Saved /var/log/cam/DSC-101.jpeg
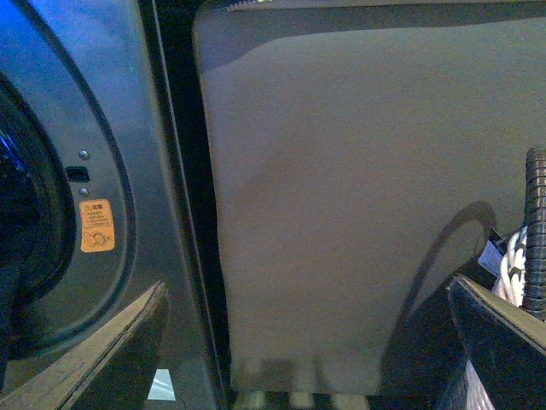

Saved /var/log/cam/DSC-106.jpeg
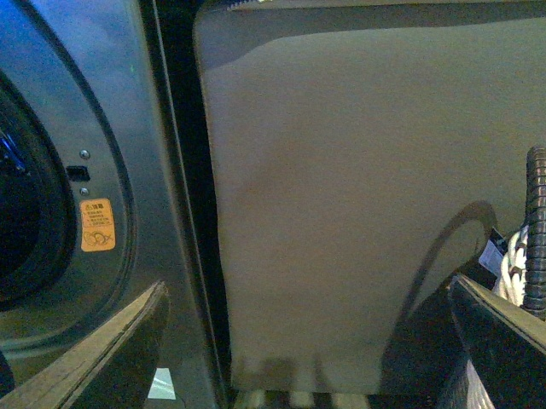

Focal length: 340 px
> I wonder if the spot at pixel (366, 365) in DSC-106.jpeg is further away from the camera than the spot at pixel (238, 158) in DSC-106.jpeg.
Yep.
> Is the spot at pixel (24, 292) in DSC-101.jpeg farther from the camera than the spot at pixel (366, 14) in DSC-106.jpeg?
Yep.
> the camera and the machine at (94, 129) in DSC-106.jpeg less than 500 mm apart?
Yep.
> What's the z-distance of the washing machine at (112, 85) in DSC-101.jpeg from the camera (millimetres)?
259 mm.
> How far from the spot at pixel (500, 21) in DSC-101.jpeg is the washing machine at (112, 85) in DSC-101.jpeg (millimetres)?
287 mm.
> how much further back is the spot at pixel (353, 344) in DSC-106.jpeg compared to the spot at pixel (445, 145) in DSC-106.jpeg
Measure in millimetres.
129 mm.
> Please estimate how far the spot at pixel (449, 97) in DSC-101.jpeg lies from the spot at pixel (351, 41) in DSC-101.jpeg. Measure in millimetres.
90 mm.
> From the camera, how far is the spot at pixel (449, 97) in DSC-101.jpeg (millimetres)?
264 mm.
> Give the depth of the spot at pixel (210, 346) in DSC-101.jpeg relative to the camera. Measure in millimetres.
422 mm.
